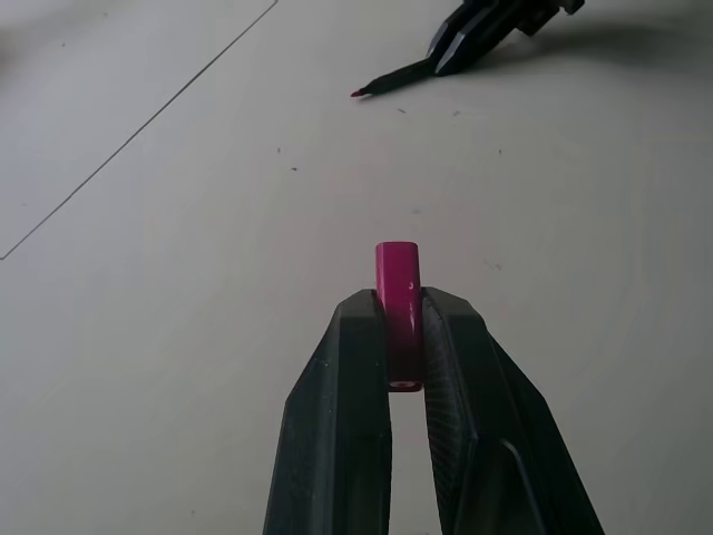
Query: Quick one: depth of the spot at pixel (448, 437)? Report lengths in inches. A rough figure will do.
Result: Relative to the camera, the spot at pixel (448, 437) sits at a depth of 3 in.
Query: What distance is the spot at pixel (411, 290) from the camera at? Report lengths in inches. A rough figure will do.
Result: Measured from the camera, the spot at pixel (411, 290) is 4 in away.
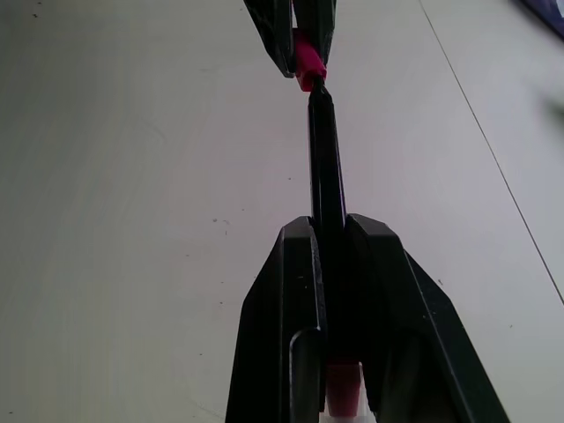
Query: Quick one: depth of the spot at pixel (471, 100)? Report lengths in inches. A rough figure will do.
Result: Relative to the camera, the spot at pixel (471, 100) sits at a depth of 14 in.
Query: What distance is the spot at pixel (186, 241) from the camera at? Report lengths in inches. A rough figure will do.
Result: Measured from the camera, the spot at pixel (186, 241) is 8 in away.
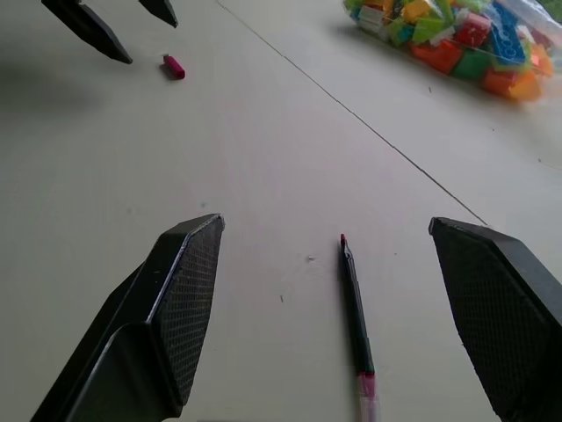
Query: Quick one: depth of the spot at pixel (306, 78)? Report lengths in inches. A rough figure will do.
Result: Relative to the camera, the spot at pixel (306, 78) sits at a depth of 17 in.
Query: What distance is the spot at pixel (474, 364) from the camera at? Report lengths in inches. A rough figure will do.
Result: Measured from the camera, the spot at pixel (474, 364) is 3 in away.
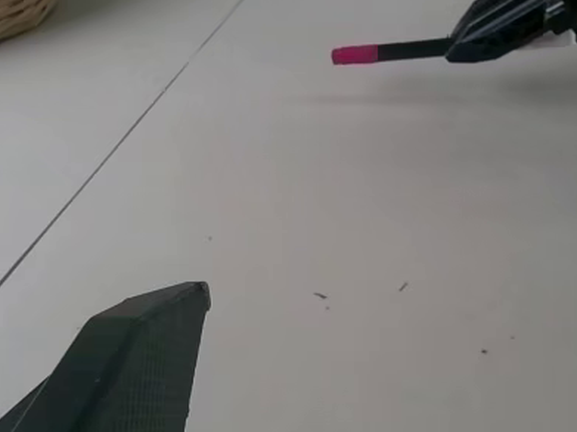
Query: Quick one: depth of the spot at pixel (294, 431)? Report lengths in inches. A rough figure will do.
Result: Relative to the camera, the spot at pixel (294, 431) sits at a depth of 8 in.
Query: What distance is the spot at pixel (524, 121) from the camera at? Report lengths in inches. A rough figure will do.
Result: Measured from the camera, the spot at pixel (524, 121) is 12 in away.
